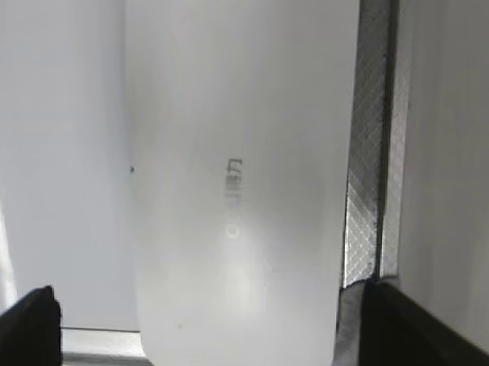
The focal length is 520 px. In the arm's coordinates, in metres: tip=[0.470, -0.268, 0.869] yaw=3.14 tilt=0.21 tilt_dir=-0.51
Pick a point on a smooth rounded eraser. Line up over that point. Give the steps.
Smooth rounded eraser: at (238, 176)
Spot straight below the gripper: (229, 253)
Offset right in the image ≈ 0.003 m
Offset up in the image ≈ 0.024 m
Image right, in the arm's axes = (cos(yaw), sin(yaw)) = (cos(3.14), sin(3.14)) = (-1.000, 0.002)
Image up, in the arm's axes = (-sin(yaw), cos(yaw)) = (-0.002, -1.000)
Move = offset right * image right + offset up * image up = 0.003 * (-1.000, 0.002) + 0.024 * (-0.002, -1.000) = (-0.003, -0.024) m
New position = tip + move = (0.470, -0.268) + (-0.003, -0.024) = (0.467, -0.292) m
Distance to move = sqrt((-0.003)^2 + (-0.024)^2) = 0.024 m
Lined up before moving (within 0.02 m)? 0.024 >= 0.02, so no
